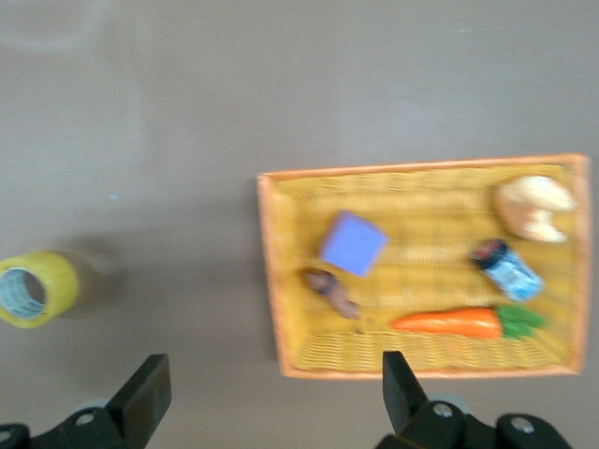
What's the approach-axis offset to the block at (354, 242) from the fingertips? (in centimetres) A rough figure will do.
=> 29 cm
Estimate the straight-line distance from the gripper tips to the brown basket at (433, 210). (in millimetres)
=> 402 mm
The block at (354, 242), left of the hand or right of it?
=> Right
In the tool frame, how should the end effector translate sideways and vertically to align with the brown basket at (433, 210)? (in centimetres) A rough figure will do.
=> Right 20 cm / up 4 cm
